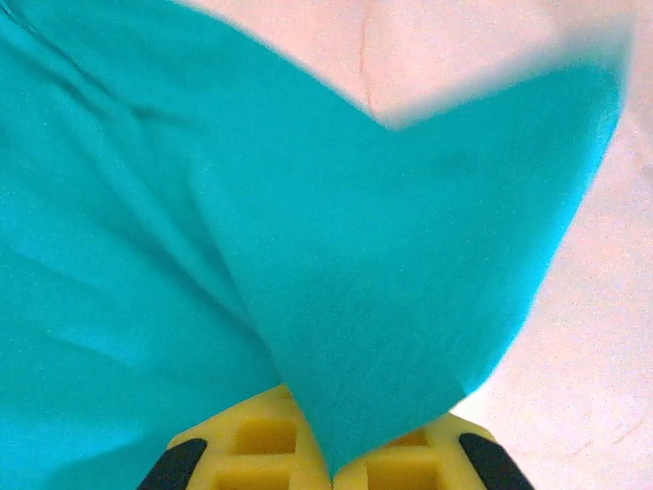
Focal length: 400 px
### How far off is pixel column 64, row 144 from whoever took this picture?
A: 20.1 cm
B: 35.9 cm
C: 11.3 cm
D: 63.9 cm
A

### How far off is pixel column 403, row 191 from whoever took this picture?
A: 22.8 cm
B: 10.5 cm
A

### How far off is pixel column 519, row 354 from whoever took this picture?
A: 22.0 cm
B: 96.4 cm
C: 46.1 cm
A

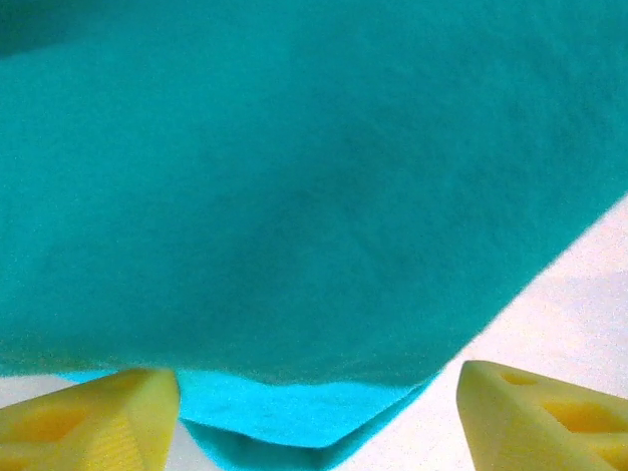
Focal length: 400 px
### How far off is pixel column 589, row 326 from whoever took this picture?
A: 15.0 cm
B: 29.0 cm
B

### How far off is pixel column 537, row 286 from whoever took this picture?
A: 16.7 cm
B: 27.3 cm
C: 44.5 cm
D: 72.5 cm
B

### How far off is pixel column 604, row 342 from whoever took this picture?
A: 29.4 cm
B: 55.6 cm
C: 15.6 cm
A

